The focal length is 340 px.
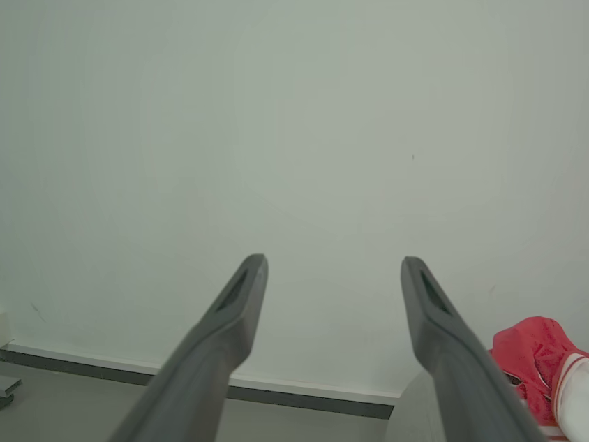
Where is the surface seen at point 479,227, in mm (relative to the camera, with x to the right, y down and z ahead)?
(344, 12, 596)

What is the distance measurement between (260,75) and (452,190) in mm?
404

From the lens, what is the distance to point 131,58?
0.685m

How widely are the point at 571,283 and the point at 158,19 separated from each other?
0.910m

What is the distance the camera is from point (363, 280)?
2.228 ft

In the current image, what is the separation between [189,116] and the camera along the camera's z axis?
2.249 feet

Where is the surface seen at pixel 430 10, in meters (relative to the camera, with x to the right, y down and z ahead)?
(0.219, -0.341, 0.539)

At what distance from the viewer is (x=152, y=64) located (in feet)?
2.225

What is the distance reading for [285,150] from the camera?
655 mm

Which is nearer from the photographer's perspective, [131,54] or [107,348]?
[131,54]

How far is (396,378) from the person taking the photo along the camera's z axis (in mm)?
718

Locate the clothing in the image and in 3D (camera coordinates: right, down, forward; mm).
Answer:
(542,356), at (252, 138, 305)

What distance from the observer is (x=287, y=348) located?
0.765 metres

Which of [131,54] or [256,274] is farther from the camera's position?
[131,54]

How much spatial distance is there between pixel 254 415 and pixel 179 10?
33.47 inches

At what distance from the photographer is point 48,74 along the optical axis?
736 millimetres

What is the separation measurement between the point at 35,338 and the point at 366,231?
0.907m

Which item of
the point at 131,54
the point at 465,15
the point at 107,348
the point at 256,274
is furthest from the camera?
the point at 107,348
